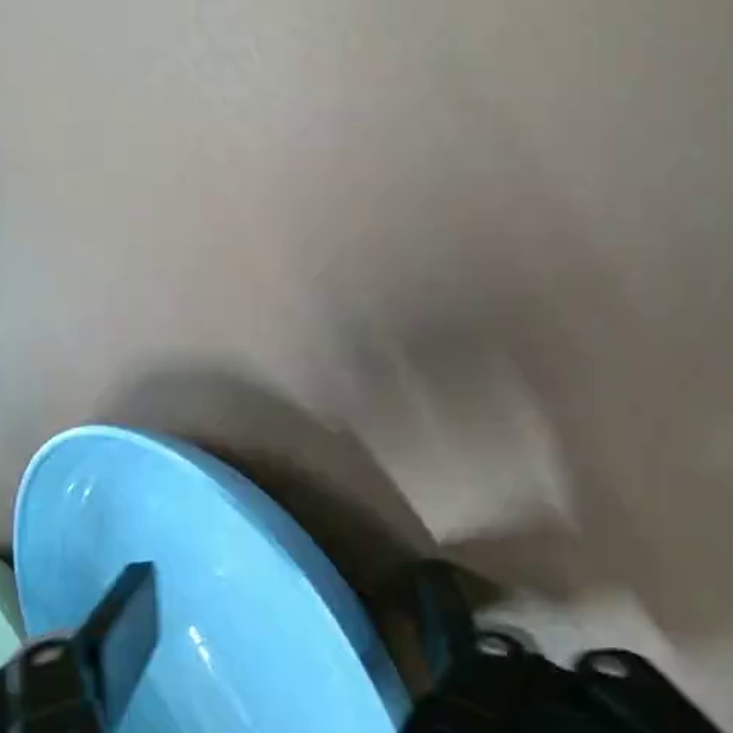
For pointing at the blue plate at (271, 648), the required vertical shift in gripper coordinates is down.
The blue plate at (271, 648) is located 4 cm from the end effector's fingertips.
